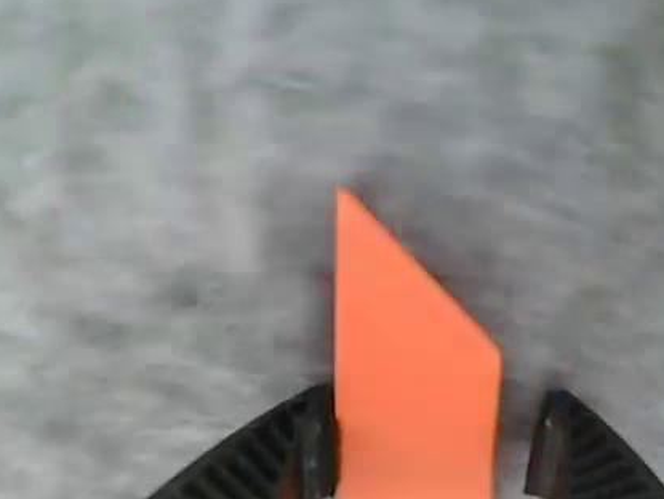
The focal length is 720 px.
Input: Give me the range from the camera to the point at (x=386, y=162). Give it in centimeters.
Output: 10.8
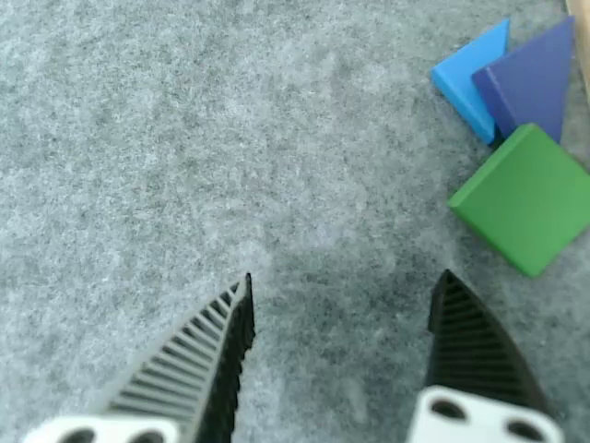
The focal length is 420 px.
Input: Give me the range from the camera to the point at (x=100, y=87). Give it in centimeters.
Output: 18.1
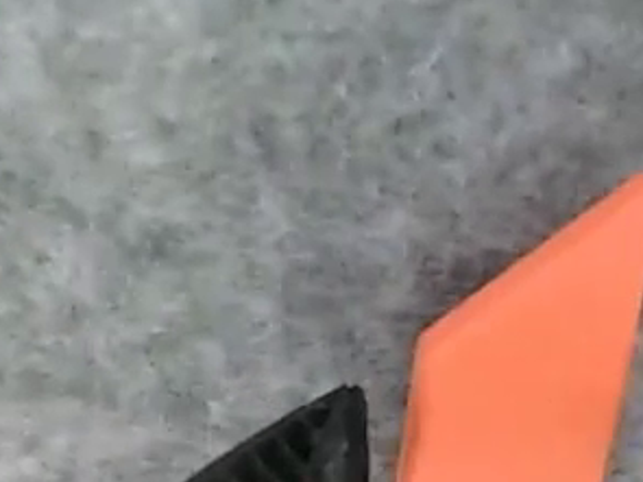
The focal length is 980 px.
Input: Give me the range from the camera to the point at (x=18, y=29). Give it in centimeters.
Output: 12.3
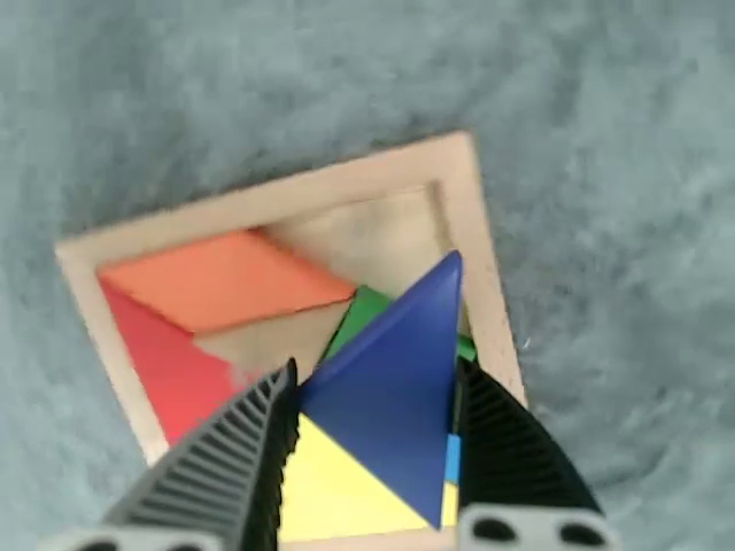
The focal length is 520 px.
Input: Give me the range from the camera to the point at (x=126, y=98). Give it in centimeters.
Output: 15.0
